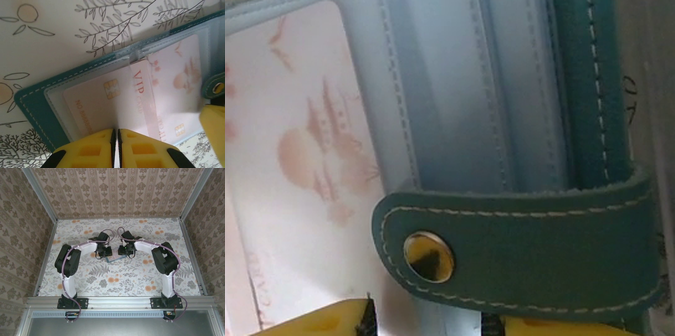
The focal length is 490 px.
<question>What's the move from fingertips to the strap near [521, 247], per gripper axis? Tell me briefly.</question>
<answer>1.3 centimetres to the right, 2.5 centimetres up and 1.0 centimetres back to get there.</answer>
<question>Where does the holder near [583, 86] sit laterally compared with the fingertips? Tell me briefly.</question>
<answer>My estimate is 2.5 centimetres to the right.</answer>
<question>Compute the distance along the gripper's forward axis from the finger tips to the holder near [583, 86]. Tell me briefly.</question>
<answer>0.6 centimetres along the approach axis.</answer>
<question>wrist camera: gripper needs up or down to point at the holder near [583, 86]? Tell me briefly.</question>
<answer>Direction: up.</answer>
